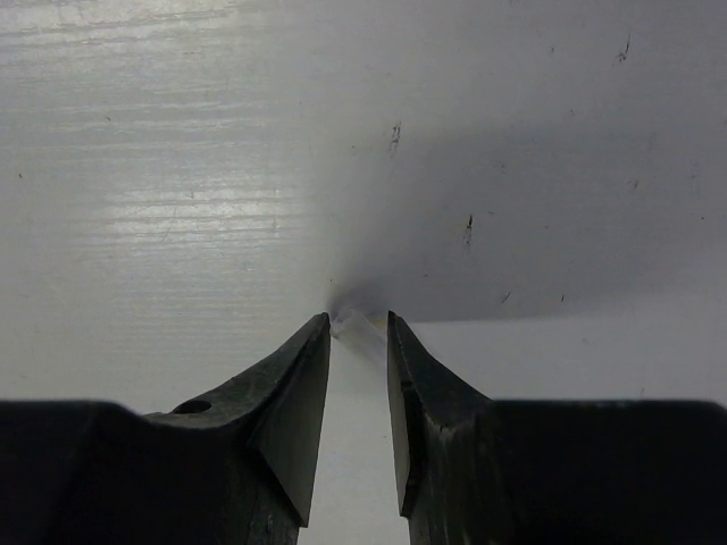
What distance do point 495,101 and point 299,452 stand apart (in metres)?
0.101

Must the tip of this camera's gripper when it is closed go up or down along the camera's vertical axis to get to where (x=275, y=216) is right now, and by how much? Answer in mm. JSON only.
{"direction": "up", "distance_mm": 35}

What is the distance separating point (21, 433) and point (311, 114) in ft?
0.343

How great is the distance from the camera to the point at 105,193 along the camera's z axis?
5.24 inches

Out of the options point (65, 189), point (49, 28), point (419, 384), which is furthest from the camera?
point (65, 189)

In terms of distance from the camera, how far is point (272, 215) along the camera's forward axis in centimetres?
13.7

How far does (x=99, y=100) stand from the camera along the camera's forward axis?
0.120 m

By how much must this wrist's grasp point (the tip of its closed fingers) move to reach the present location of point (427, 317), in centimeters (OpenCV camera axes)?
(2.4, -0.2, 0.6)

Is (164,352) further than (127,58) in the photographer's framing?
Yes

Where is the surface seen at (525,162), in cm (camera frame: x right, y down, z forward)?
(4.4, -3.1, 12.8)

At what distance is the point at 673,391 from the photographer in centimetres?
17.1

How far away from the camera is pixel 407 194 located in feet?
0.436

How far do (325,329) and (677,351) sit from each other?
12.8 cm

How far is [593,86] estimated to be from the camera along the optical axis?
0.117 meters

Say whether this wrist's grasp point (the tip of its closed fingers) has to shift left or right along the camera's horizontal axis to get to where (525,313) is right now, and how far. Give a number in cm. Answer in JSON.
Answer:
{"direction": "right", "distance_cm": 5.8}

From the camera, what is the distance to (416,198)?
0.133 metres

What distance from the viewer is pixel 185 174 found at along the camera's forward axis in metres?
0.130

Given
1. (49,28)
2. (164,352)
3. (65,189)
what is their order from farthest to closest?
1. (164,352)
2. (65,189)
3. (49,28)

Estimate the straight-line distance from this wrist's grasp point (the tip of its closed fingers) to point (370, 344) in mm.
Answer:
15

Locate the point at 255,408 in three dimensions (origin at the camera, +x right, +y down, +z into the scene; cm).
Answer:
(-1.9, 2.3, 7.4)

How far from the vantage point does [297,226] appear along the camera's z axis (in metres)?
0.138

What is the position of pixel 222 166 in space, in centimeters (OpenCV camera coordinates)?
(-4.4, -3.0, 12.9)

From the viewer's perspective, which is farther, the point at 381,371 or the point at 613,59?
the point at 381,371

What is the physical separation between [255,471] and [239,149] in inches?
3.59

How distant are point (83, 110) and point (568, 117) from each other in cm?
13.3

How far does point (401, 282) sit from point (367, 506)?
0.126 meters
